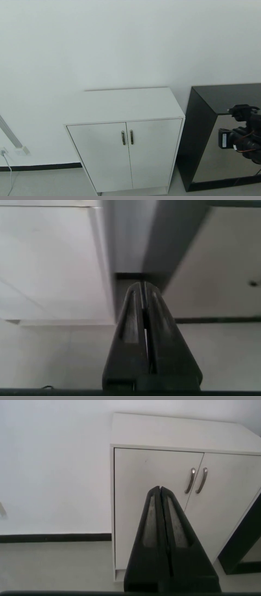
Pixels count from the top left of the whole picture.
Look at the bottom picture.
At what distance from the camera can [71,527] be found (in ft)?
3.568

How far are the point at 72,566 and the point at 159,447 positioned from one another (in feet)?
2.910

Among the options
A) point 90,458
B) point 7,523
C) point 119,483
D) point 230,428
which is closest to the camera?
point 119,483

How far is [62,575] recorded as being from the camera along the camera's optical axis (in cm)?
101.5

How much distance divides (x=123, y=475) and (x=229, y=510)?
446mm

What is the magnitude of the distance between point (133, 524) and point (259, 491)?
476 millimetres

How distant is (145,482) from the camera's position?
21.18 inches

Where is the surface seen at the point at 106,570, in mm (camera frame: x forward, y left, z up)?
(1038, 138, -420)

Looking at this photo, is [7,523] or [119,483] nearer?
[119,483]

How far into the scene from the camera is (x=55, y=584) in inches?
38.50

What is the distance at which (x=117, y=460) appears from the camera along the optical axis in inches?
18.79

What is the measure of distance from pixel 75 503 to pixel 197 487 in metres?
0.650

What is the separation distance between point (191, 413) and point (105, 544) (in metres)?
0.878

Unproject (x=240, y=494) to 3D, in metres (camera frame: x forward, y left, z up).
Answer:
(0.608, -0.395, 0.015)

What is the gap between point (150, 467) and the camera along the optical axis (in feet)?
1.656

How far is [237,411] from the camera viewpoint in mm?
705

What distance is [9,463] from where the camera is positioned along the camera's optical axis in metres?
0.817

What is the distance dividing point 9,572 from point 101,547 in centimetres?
49.8

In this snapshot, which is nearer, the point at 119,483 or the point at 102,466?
the point at 119,483

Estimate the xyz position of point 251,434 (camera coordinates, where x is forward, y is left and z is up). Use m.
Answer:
(0.629, -0.453, 0.238)

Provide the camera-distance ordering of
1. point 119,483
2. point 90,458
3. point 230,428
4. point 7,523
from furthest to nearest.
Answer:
point 7,523 > point 90,458 > point 230,428 > point 119,483

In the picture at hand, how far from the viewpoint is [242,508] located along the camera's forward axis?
66.0cm

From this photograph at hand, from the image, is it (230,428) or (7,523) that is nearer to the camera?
(230,428)
